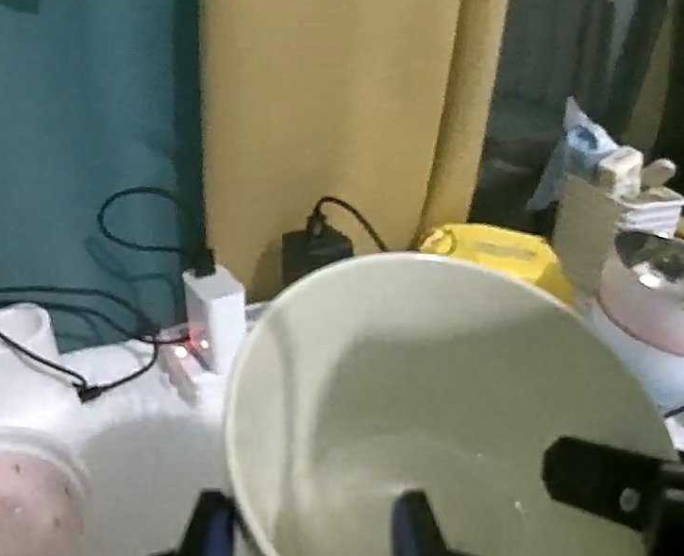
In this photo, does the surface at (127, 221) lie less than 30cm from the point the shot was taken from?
Nope.

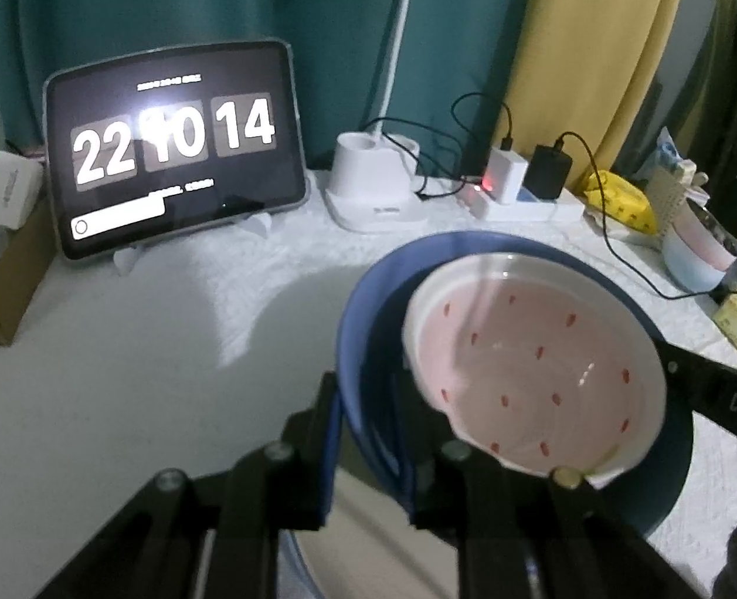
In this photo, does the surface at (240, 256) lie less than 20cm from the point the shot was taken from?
Nope.

